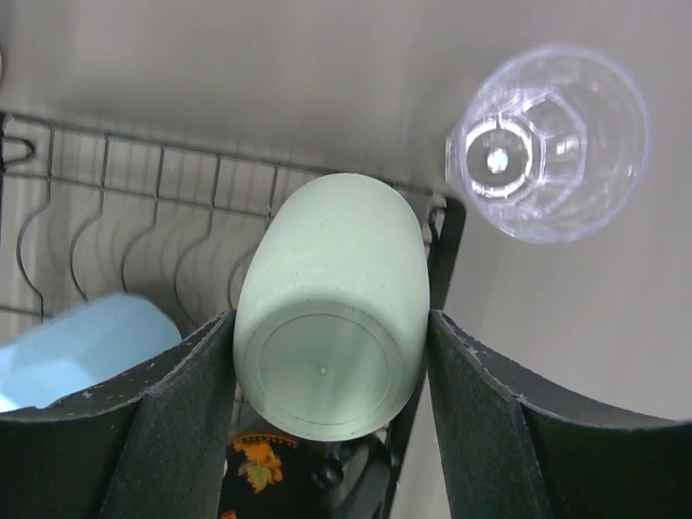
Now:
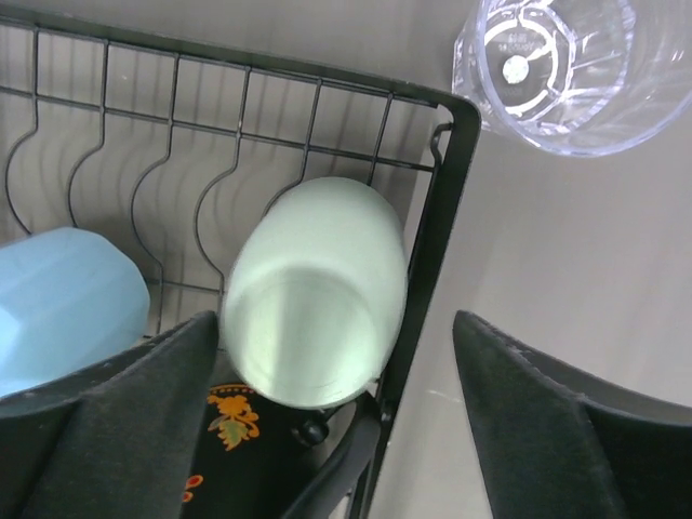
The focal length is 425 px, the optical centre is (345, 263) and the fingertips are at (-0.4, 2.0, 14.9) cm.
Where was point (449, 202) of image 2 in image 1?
[445, 268]
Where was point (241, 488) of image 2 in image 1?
out of view
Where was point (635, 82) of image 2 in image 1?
[591, 176]
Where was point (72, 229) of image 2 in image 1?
[123, 296]
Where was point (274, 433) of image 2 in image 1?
[295, 478]
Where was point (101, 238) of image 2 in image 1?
[147, 303]
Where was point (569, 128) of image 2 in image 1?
[542, 213]
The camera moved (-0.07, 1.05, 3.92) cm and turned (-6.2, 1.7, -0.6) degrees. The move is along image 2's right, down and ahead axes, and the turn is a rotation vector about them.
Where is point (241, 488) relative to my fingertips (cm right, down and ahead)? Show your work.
Match in image 1: out of view, so can't triangulate
Depth by eye ~ 18.7 cm
Right of the camera = (x - centre x) * depth / focal length = (241 - 345) * 18.7 / 425 = -4.6 cm
Down from the camera = (y - centre y) * depth / focal length = (488 - 263) * 18.7 / 425 = 9.9 cm
Offset = (right, down, depth) - fingertips = (-4.6, 9.9, 18.7) - (-0.4, 2.0, 14.9) = (-4.2, 7.9, 3.8) cm
Between the fingers? no
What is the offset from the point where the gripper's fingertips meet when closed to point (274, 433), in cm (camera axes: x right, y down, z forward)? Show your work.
Match in image 1: (295, 478)
Lens distortion: small, but the shift is too small to rely on once the turn is undone
Depth by eye ~ 22.2 cm
Right of the camera = (x - centre x) * depth / focal length = (274 - 345) * 22.2 / 425 = -3.7 cm
Down from the camera = (y - centre y) * depth / focal length = (433 - 263) * 22.2 / 425 = 8.9 cm
Offset = (right, down, depth) - fingertips = (-3.7, 8.9, 22.2) - (-0.4, 2.0, 14.9) = (-3.3, 6.9, 7.3) cm
Between the fingers? no
